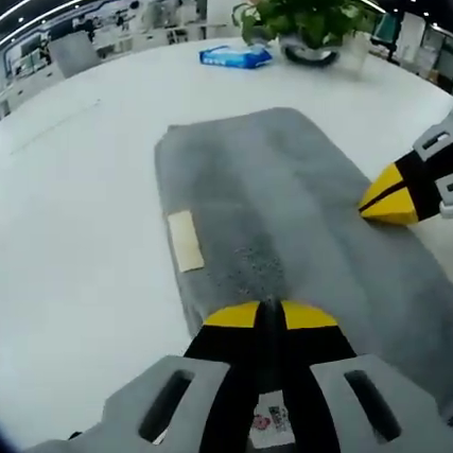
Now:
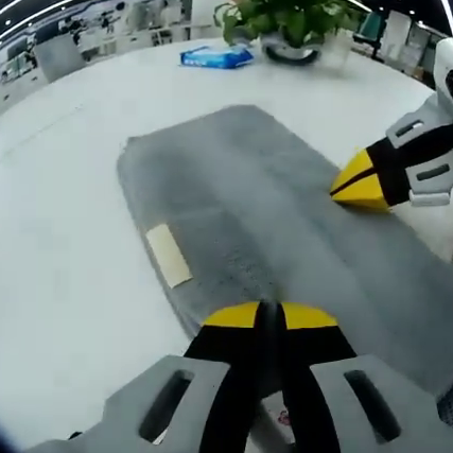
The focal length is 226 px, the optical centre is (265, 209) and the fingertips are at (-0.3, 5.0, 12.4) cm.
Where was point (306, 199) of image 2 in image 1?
[331, 210]
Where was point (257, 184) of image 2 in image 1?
[285, 186]
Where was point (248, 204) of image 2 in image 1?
[273, 205]
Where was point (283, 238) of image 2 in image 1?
[302, 242]
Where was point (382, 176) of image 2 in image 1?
[412, 189]
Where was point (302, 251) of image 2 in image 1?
[318, 257]
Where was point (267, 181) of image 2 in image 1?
[295, 186]
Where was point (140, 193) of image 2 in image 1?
[171, 179]
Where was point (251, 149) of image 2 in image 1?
[284, 151]
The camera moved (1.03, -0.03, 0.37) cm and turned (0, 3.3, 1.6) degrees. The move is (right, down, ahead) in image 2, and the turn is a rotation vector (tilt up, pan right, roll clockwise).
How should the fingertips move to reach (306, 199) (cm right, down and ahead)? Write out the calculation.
Same point in image 1: (331, 210)
Lens distortion: too large to triangulate
Depth by eye: about 17.1 cm
Right of the camera = (x - centre x) * depth / focal length = (306 - 265) * 17.1 / 226 = 3.1 cm
Down from the camera = (y - centre y) * depth / focal length = (199 - 209) * 17.1 / 226 = -0.8 cm
From the fingertips = (right, down, depth) - fingertips = (3.1, -0.8, 17.1) - (-0.3, 5.0, 12.4) = (3.4, -5.8, 4.7) cm
Between the fingers? no
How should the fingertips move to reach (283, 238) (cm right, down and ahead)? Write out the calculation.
Same point in image 1: (302, 242)
Lens distortion: small
Without the rotation = (302, 242) rotated by (0, -3.3, -1.6) degrees = (290, 241)
Shift in x = 290 - 283 = 7 px, too small to triangulate
Depth by eye: about 14.7 cm
Right of the camera = (x - centre x) * depth / focal length = (283 - 265) * 14.7 / 226 = 1.2 cm
Down from the camera = (y - centre y) * depth / focal length = (238 - 209) * 14.7 / 226 = 1.9 cm
From the fingertips = (right, down, depth) - fingertips = (1.2, 1.9, 14.7) - (-0.3, 5.0, 12.4) = (1.5, -3.1, 2.3) cm
Between the fingers? no
